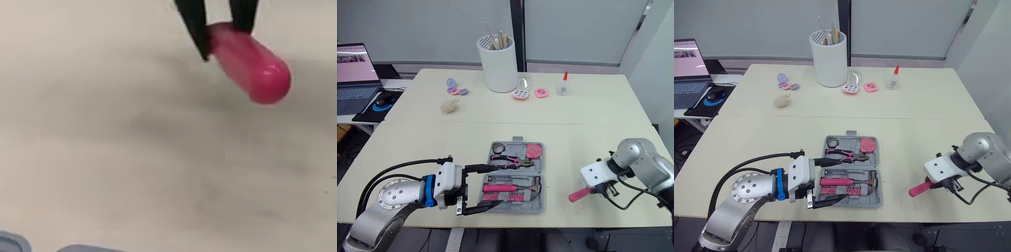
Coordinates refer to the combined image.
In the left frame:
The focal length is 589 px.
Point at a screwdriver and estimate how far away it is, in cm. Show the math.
Position in the image: (248, 63)
Endpoints: (230, 79), (263, 46)
Apparent span = √((263 - 230)² + (79 - 46)²) = 47 px
Actual span ≈ 2.4 cm
Depth = focal length · actual span / apparent span = 589 · 2.4 / 47 = 30.1 cm
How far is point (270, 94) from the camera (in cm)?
30.2
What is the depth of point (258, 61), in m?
0.304
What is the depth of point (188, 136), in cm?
37.1
